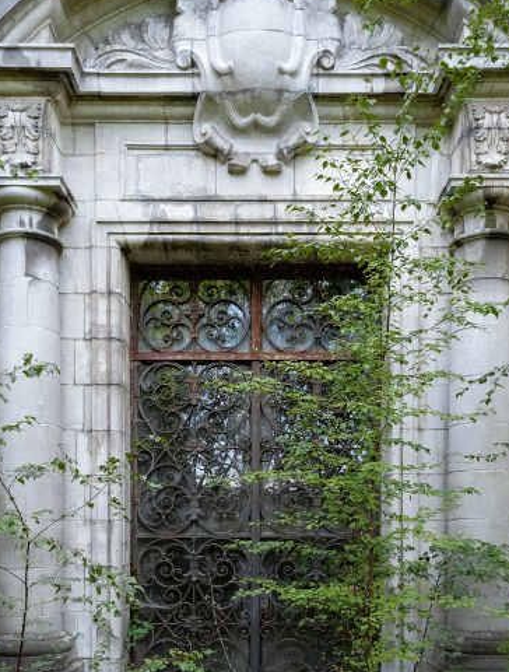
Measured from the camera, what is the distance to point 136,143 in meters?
6.00

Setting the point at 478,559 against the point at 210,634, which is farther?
the point at 210,634

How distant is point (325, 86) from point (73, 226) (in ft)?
6.35

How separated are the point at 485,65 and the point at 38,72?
2799 millimetres

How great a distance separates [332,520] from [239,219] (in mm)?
2067

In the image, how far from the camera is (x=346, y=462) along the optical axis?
14.8 feet

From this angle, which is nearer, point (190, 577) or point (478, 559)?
point (478, 559)

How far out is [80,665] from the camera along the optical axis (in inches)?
221

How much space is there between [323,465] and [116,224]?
2125mm

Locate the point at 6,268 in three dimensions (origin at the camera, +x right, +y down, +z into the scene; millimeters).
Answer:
(-1568, -429, 5577)

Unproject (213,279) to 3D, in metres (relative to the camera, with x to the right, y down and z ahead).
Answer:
(-0.29, -0.40, 6.30)

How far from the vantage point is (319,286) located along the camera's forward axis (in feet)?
20.6

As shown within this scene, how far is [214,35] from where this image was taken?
5901 millimetres

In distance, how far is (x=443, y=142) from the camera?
5964 mm

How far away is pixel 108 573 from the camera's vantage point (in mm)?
4759

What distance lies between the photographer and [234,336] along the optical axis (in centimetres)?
627

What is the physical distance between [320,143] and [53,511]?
2972 millimetres

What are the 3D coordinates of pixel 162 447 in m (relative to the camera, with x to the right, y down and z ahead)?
(-0.64, 0.77, 6.16)

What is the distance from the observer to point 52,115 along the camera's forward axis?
18.8 feet

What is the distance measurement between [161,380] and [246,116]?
74.7 inches

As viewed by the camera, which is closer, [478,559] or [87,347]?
[478,559]
